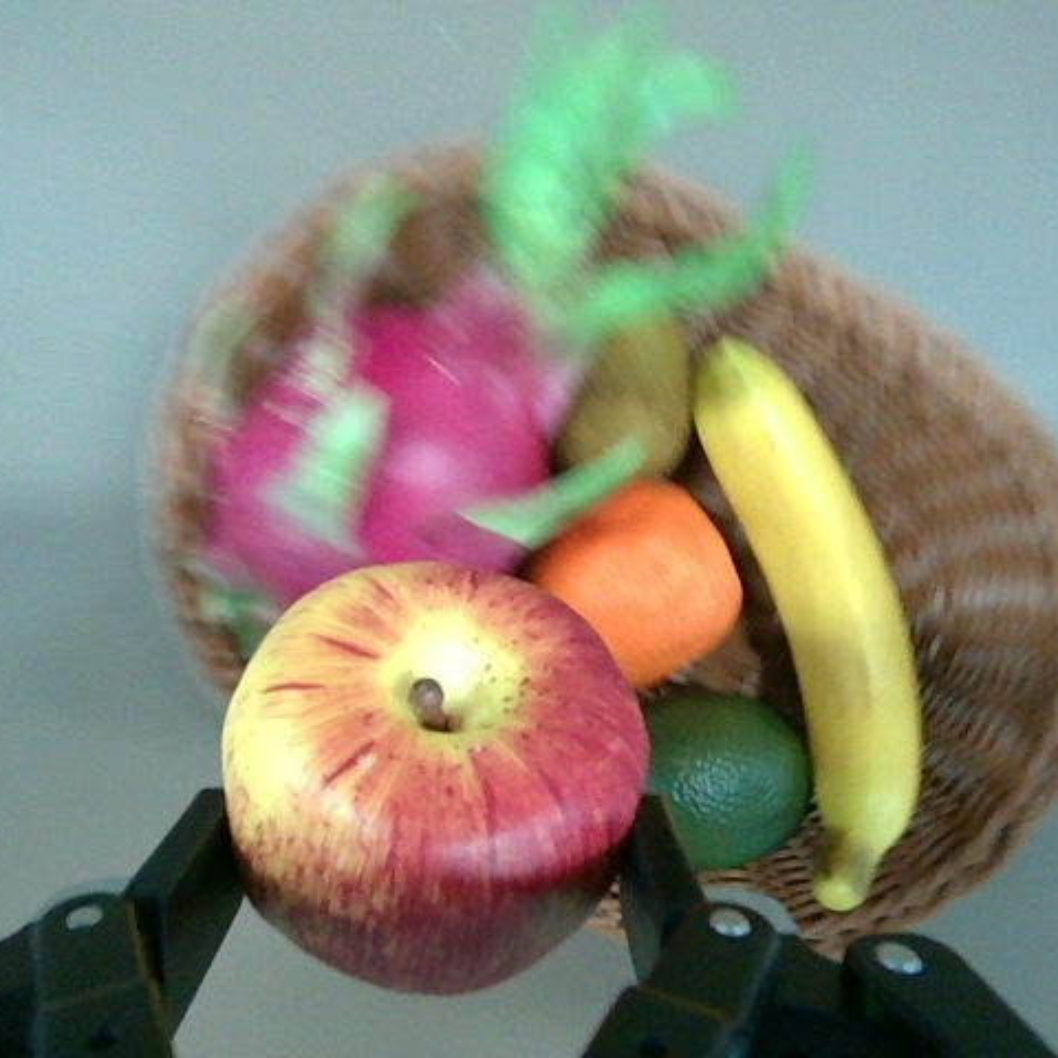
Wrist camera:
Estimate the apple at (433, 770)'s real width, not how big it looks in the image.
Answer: 0.06m
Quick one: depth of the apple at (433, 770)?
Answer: 0.12m
